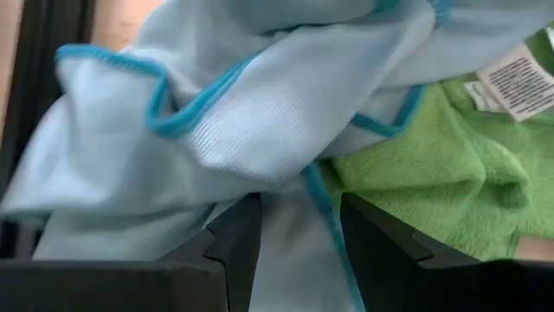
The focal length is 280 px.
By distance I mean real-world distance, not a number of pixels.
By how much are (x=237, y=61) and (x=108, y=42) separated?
87 mm

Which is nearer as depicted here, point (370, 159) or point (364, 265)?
point (364, 265)

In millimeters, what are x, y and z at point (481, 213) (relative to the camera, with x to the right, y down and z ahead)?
(96, 26, 131)

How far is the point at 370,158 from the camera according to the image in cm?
12.0

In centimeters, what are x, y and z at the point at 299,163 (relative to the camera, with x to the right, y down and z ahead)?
(0.7, 0.2, 9.2)

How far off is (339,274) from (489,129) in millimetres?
112

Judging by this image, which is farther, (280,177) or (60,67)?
(60,67)

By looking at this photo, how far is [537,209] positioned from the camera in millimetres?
142

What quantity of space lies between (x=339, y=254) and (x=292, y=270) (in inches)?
0.82

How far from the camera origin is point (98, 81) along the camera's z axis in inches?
4.31

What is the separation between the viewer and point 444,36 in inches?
4.80

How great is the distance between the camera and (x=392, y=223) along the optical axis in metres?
0.078

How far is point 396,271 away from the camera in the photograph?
66 mm

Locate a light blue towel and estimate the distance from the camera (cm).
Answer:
[260,113], 9.1 cm

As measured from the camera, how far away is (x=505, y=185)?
133 mm

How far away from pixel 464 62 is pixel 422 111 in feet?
0.101

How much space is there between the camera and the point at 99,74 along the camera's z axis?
4.34 inches

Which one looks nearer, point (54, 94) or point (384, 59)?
point (384, 59)
